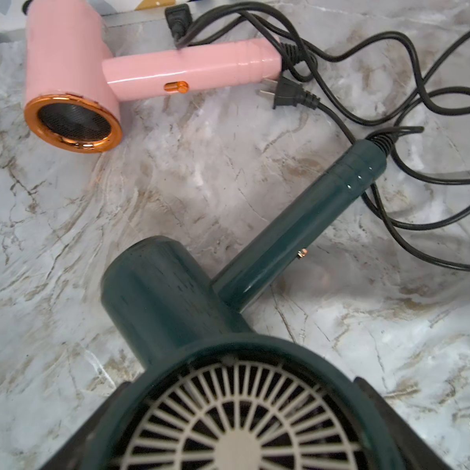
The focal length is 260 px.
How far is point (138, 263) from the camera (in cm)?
18.0
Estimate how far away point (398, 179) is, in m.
0.238
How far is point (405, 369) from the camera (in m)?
0.209
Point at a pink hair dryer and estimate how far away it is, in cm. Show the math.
Pixel: (67, 70)
Edges: (26, 75), (271, 80)
Size in pixels = sqrt((271 - 26)^2 + (80 - 75)^2) = 245 px
Actual size: about 21.1 cm
Distance from the camera = focal length * actual size / size in pixels = 260 * 21.1 / 245 = 22.4 cm
